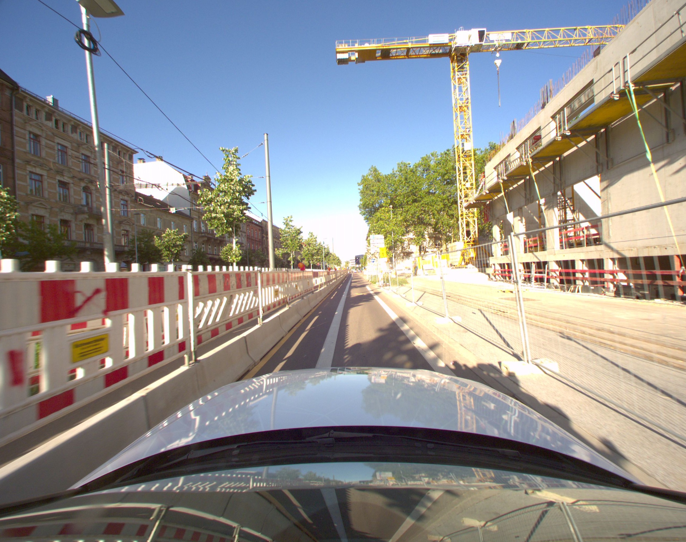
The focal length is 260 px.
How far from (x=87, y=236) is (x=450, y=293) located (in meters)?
38.5

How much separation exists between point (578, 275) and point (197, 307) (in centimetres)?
1855

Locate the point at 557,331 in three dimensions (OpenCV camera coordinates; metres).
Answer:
(4.55, 1.33, 5.58)

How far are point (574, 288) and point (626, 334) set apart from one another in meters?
11.3

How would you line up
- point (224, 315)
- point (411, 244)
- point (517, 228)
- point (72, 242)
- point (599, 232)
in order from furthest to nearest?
point (411, 244) > point (72, 242) > point (517, 228) > point (599, 232) > point (224, 315)

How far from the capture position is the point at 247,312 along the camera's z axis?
4502mm

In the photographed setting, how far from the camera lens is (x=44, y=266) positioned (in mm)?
25561

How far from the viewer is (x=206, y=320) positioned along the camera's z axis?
10.6 ft

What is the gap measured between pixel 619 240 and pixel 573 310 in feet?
26.8

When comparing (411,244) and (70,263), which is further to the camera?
(411,244)

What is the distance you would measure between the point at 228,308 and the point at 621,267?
56.3 feet

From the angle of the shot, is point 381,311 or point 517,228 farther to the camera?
point 517,228

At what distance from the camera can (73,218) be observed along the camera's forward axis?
89.7 feet

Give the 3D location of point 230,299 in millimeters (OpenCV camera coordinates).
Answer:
(-1797, 463, 3946)

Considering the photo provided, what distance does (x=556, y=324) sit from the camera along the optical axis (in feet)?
19.3

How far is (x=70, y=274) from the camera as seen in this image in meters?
27.0

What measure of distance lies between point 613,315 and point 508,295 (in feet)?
17.0

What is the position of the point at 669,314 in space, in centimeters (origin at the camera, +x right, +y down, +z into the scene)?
(750, 104, 599)

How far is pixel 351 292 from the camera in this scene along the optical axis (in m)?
19.3

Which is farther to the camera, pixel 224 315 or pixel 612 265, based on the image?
pixel 612 265

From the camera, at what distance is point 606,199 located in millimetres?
12352

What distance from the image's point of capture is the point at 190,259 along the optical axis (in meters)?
40.6

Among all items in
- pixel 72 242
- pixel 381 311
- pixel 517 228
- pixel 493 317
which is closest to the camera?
pixel 493 317
